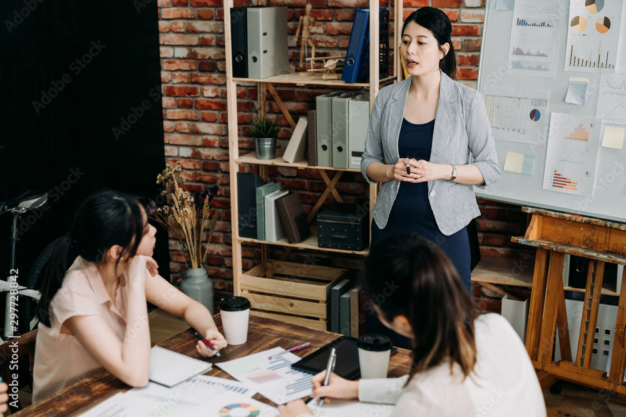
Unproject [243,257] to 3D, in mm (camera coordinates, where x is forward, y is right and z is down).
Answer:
(3721, -420, 301)

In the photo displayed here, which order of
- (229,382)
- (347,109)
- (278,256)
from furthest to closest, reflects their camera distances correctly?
(278,256) → (347,109) → (229,382)

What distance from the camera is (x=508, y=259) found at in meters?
3.10

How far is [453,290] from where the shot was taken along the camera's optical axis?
3.54ft

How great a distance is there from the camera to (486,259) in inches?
122

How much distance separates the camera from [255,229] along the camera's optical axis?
3.25m

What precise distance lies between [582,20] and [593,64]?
179 mm

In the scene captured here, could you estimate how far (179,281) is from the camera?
3.62 m

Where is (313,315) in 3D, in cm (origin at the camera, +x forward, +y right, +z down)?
(320, 0, 56)

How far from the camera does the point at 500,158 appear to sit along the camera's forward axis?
8.80ft

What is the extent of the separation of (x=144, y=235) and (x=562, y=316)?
1833mm

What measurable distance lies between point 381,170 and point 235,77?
1.14 metres

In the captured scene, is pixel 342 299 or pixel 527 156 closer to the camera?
pixel 527 156

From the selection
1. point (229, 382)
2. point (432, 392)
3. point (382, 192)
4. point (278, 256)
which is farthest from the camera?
point (278, 256)

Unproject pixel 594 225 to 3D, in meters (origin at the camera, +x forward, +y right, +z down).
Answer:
(2.38, 1.09, 0.07)

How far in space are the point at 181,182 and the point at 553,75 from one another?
217 centimetres

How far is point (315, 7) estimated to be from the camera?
3.22 metres

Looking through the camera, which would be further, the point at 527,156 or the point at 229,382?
the point at 527,156

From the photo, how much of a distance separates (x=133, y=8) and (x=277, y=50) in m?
0.87

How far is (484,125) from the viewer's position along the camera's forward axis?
2.29 metres

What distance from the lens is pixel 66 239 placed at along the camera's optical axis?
5.17 ft

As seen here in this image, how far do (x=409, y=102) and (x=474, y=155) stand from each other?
1.06 ft

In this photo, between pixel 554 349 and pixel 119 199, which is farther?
pixel 554 349
